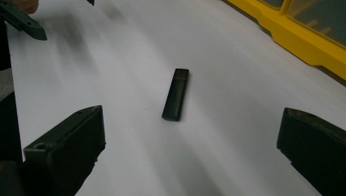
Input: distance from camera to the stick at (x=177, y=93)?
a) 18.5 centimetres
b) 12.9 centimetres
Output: a)
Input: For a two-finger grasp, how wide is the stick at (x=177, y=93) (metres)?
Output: 0.016 metres.
